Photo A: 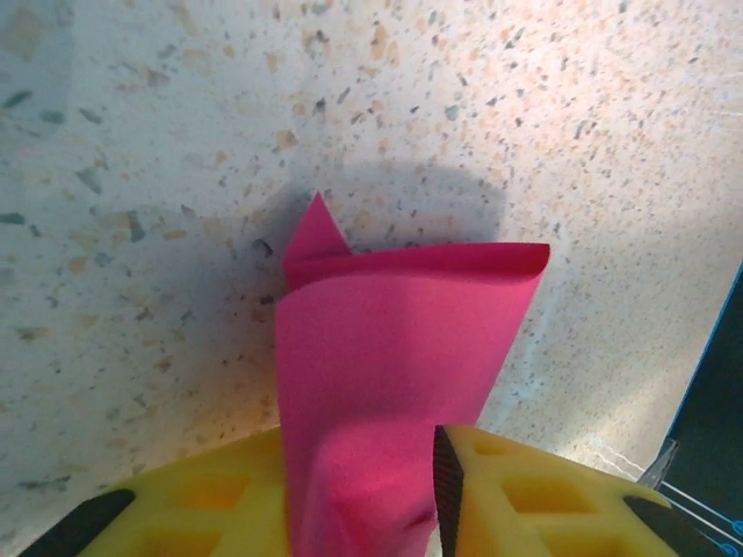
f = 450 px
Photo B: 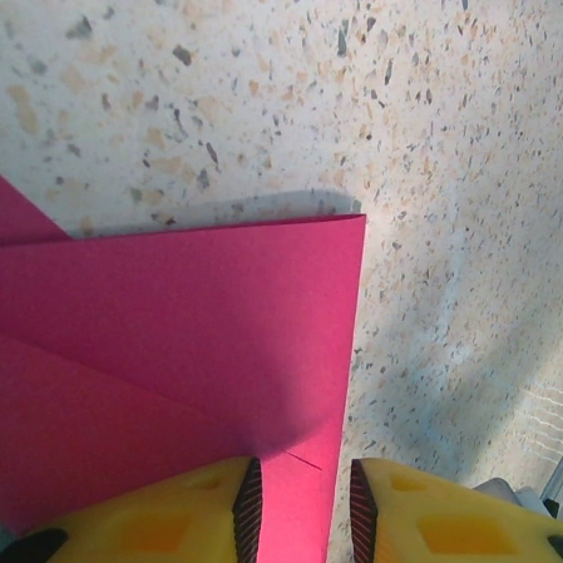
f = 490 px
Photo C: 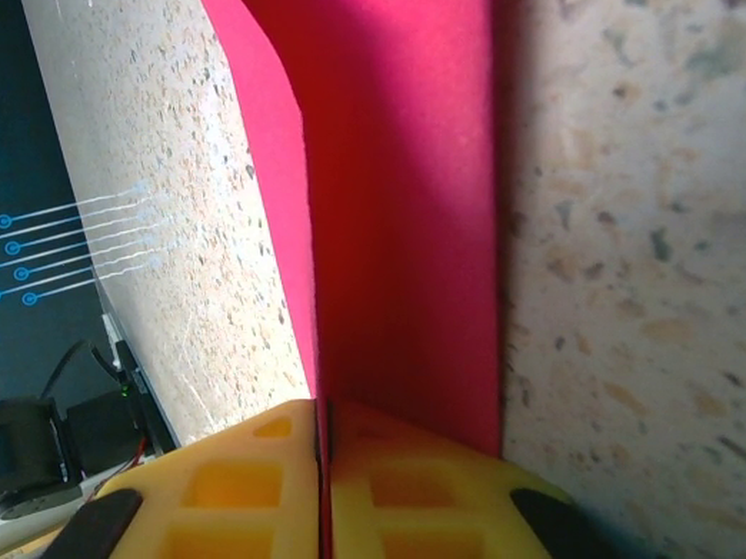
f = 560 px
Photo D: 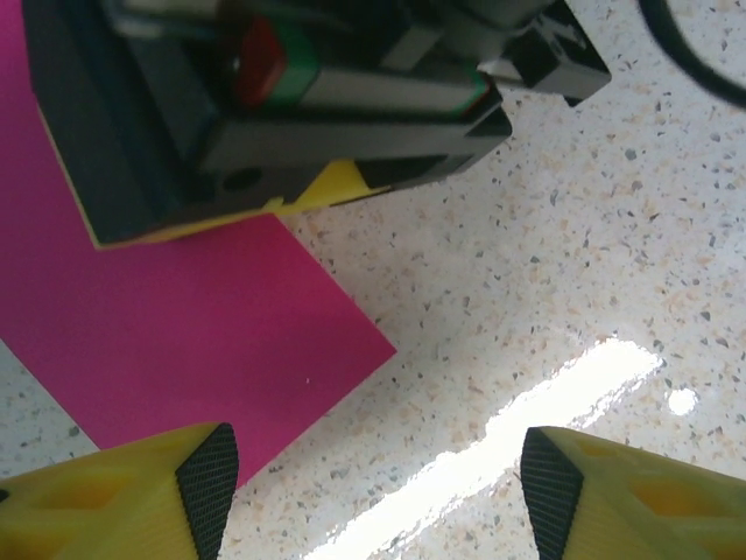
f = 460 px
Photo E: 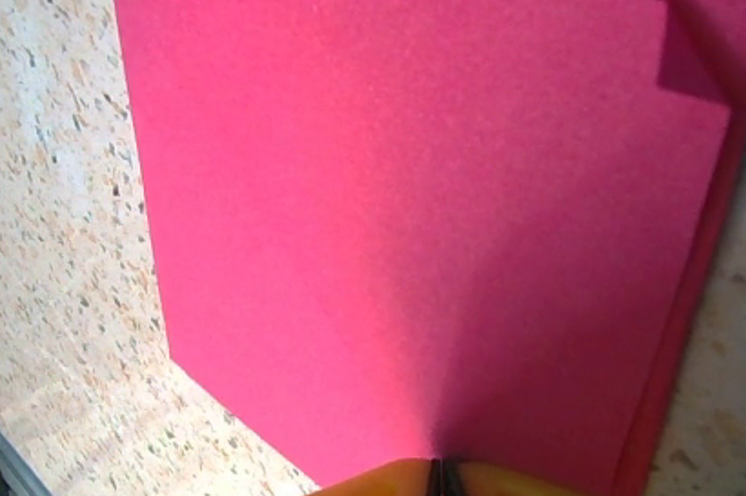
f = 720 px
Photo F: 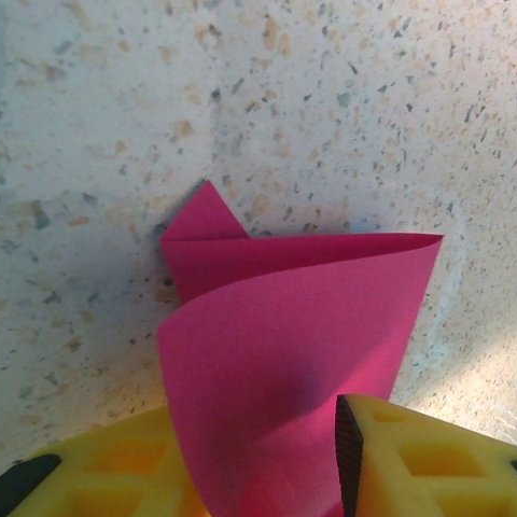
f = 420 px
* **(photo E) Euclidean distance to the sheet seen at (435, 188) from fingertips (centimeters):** 4.3
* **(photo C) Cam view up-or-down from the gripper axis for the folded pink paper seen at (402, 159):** up
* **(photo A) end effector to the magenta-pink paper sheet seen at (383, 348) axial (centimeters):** 0.8
